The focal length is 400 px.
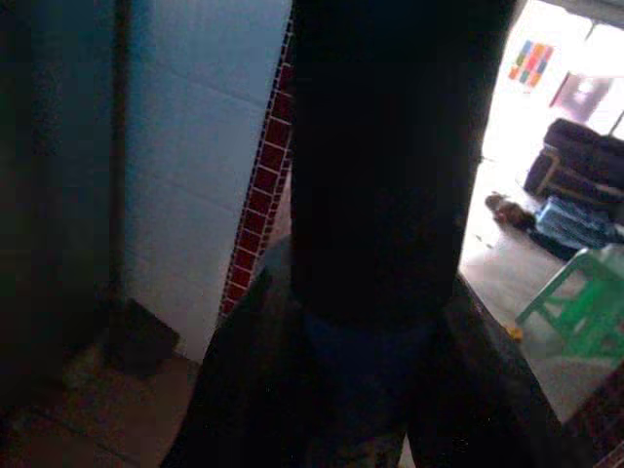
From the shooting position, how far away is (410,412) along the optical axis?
0.071 m

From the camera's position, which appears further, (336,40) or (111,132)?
(111,132)

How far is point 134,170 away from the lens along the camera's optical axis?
885 millimetres

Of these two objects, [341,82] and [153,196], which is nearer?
[341,82]

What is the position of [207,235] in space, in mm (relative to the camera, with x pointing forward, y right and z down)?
(900, -237, 15)

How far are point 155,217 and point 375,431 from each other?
37.00 inches

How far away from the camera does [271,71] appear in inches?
27.90

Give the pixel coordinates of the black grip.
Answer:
(391, 157)

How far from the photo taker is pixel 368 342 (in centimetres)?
6.1

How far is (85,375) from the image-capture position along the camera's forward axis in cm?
93.1

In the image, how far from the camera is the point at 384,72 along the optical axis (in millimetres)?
61

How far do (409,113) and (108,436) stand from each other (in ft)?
3.364

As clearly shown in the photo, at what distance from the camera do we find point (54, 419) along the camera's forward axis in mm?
857

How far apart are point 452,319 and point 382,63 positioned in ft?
0.135

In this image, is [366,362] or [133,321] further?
[133,321]

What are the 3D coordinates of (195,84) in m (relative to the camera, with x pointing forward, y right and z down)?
(0.766, -0.224, -0.277)

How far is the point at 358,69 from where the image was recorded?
0.062 meters
